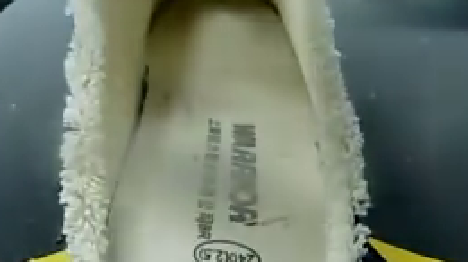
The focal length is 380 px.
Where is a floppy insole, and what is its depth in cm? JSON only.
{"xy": [217, 253], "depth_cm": 9.6}
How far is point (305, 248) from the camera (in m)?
0.097
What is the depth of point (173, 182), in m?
0.116
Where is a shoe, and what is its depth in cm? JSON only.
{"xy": [212, 185], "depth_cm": 11.7}
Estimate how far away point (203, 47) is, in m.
0.171
